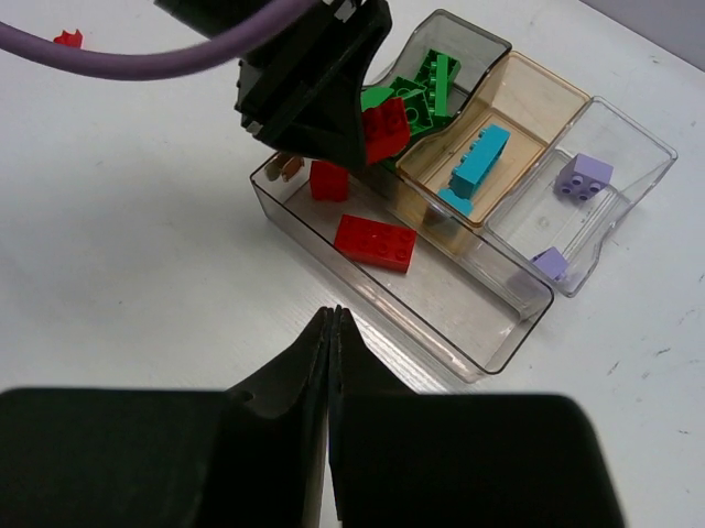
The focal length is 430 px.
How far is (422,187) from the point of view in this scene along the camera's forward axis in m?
0.32

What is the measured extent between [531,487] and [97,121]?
50.0cm

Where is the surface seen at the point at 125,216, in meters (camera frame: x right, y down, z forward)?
(-0.204, -0.049, 0.384)

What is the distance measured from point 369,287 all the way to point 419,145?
0.12 meters

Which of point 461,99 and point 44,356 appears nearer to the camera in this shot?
point 44,356

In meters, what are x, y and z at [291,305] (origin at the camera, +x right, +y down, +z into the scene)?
(-0.051, 0.029, 0.355)

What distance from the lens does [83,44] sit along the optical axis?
0.46 m

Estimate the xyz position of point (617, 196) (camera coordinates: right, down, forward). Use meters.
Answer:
(0.239, -0.067, 0.386)

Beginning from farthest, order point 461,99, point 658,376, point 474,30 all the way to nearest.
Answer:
point 461,99 > point 474,30 > point 658,376

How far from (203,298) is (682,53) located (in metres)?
0.54

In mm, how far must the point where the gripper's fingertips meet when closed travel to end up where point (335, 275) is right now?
215

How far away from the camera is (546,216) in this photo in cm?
38.2

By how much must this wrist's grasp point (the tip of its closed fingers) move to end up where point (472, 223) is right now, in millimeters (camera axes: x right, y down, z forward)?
(92, -50, 163)

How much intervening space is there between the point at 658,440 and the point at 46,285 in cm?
50.2

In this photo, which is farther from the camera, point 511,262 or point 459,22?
point 459,22

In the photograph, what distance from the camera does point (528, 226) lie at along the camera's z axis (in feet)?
1.24

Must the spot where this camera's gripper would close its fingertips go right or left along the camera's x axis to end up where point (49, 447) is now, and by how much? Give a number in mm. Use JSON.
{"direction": "left", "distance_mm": 16}

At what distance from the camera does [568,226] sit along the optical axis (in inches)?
14.90

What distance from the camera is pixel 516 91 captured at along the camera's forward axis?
391 millimetres

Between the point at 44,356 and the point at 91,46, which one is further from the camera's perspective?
the point at 91,46

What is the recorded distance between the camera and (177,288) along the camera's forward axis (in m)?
0.36

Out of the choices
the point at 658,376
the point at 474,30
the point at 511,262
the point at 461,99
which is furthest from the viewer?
the point at 461,99

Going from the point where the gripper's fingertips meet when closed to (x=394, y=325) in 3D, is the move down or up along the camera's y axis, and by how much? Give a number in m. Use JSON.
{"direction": "down", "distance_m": 0.028}

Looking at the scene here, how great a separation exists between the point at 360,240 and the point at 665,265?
0.26 metres

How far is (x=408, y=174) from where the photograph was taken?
327 mm

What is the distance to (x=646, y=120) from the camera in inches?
16.53

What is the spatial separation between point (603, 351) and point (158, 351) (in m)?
0.35
